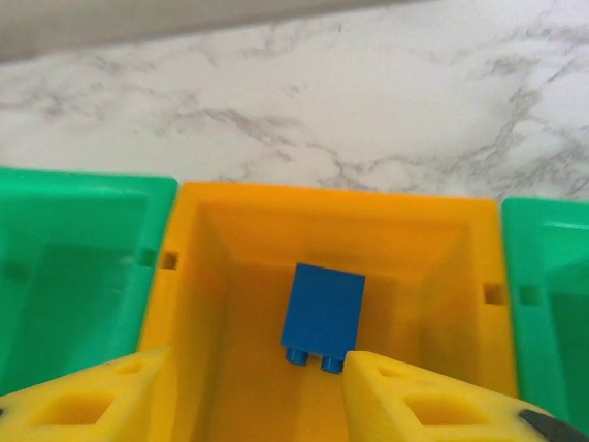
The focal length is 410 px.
> What horizontal direction, left or right, takes the glossy yellow-orange bin @ (425, 233) to the smooth rectangular blue brick @ (323, 309) in this picture? Answer in JSON.
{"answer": "left"}
> relative to the glossy yellow-orange bin @ (425, 233), is the smooth rectangular blue brick @ (323, 309) down or up in the photo
Answer in JSON.
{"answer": "down"}
> Would advancing the gripper 10 cm along its pointing direction carry the fingertips beyond the point level with the glossy yellow-orange bin @ (425, 233)? Answer in JSON.
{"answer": true}
